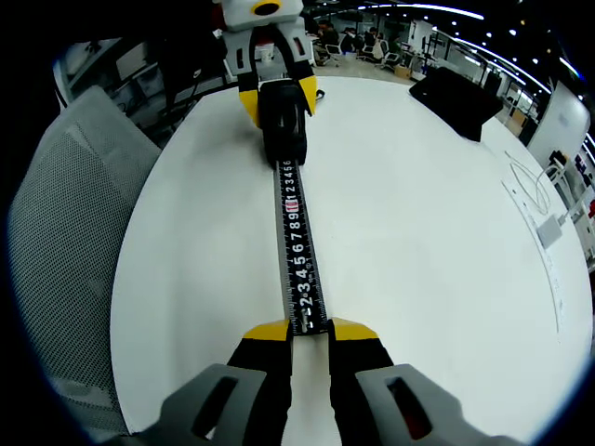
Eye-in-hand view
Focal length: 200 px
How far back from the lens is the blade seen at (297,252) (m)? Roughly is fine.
0.14 meters
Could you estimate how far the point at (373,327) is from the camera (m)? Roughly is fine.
0.12 meters
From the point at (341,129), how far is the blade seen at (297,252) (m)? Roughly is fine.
0.20 meters
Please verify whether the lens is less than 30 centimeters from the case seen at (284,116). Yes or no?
Yes
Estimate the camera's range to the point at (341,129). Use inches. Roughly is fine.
10 inches
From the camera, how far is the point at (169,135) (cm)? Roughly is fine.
105 centimeters
